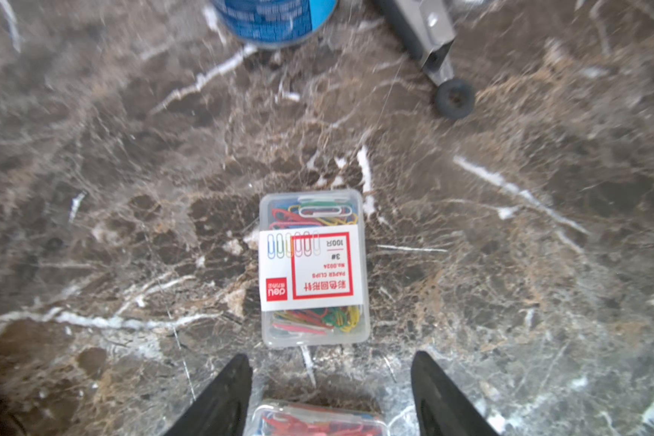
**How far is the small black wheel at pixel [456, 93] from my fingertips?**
Roughly 6.0 inches

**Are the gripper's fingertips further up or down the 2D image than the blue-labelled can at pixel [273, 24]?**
Down

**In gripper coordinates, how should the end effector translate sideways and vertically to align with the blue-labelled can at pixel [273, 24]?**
1.3 inches left, 4.7 inches up

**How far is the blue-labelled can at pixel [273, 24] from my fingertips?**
Roughly 6.5 inches

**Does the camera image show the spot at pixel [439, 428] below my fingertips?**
Yes

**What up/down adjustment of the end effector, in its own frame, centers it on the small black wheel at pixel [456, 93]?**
3.4 inches up

